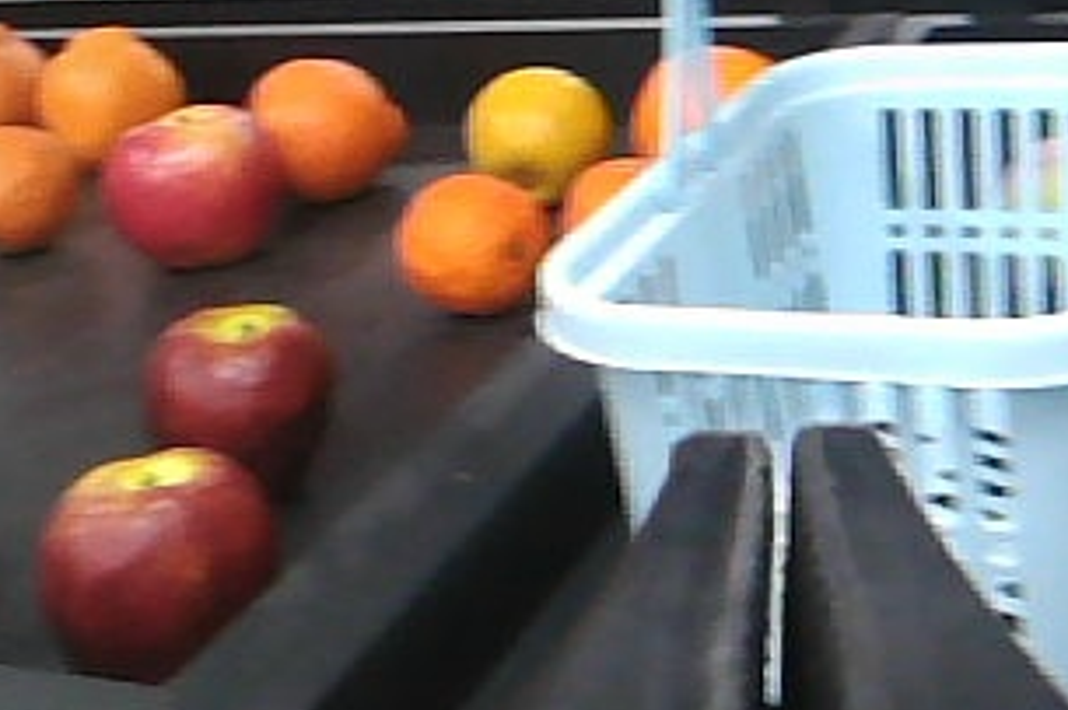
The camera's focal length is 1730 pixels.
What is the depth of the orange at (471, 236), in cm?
87.2
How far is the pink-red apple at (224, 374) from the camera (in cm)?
69.6
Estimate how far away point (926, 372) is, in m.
0.464
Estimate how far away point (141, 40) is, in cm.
128.5
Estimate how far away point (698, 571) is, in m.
0.095
